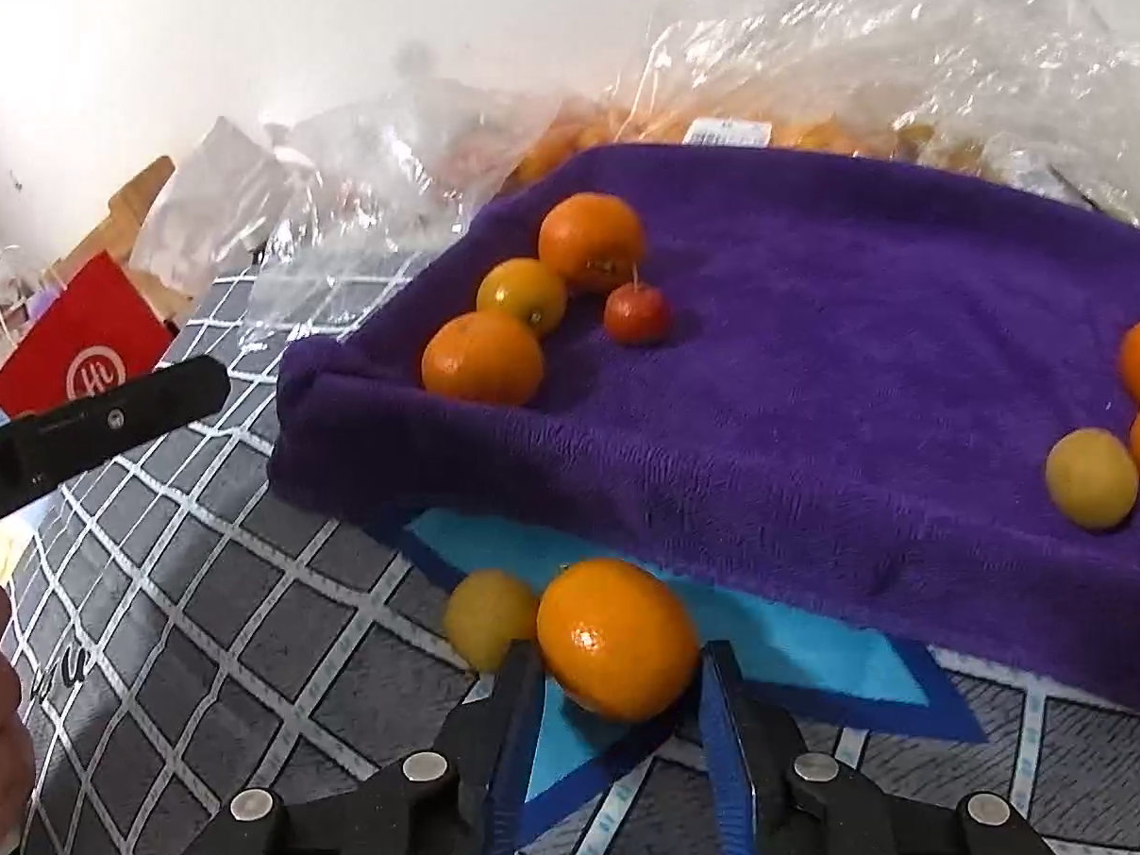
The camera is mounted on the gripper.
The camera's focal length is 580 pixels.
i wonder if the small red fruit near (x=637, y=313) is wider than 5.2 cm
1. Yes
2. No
2. No
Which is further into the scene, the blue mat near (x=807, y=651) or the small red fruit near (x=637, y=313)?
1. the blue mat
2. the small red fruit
2. the small red fruit
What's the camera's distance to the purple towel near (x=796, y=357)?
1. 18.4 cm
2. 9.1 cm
1. 18.4 cm
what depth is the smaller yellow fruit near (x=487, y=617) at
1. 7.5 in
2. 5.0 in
2. 5.0 in
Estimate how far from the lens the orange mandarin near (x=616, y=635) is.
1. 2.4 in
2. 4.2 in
2. 4.2 in
